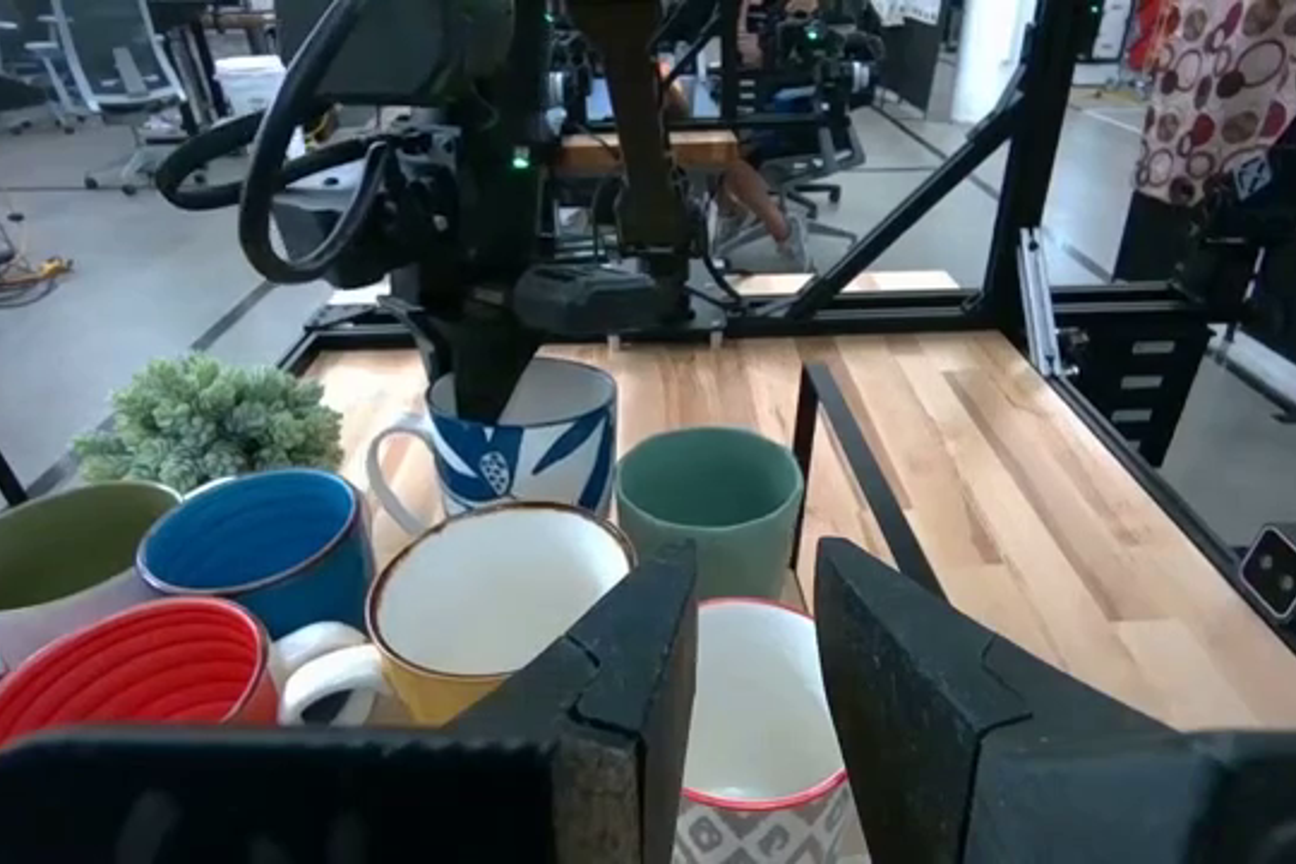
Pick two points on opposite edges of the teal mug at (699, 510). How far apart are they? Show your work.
Real size: about 8.2 cm
Edge pixels: (618, 507), (798, 514)
Size in pixels = sqrt((798 - 618)^2 + (514 - 507)^2) = 180 px
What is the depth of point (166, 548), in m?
0.327
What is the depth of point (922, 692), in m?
0.070
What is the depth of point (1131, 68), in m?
5.535
